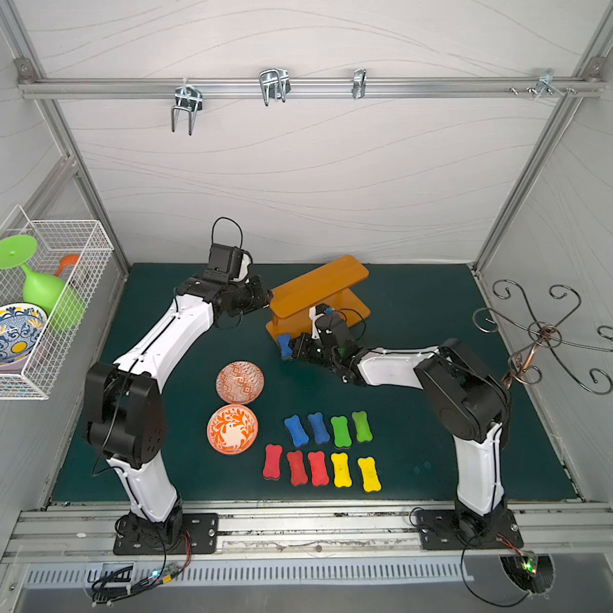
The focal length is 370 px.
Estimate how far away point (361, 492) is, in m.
0.799
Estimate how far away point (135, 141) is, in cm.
94.0
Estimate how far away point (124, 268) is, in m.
1.238
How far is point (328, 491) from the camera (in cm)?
80.3
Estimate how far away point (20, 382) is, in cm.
56.1
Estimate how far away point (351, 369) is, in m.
0.751
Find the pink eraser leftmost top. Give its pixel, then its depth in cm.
(272, 469), 82.2 cm
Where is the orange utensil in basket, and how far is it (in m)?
(66, 260), 0.787 m
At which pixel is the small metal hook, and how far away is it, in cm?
(358, 89), 79.2 cm
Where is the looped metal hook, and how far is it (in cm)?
(275, 83), 78.2 cm
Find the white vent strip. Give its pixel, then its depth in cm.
(415, 569), 72.0 cm
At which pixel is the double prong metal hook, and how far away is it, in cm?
(191, 98), 79.8 cm
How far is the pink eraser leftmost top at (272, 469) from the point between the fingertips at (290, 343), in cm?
30.8
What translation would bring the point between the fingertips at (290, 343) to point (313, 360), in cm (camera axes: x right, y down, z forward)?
5.2, 2.7, -10.7
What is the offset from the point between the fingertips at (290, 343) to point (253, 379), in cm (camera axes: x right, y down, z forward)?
-9.7, 9.0, -2.8
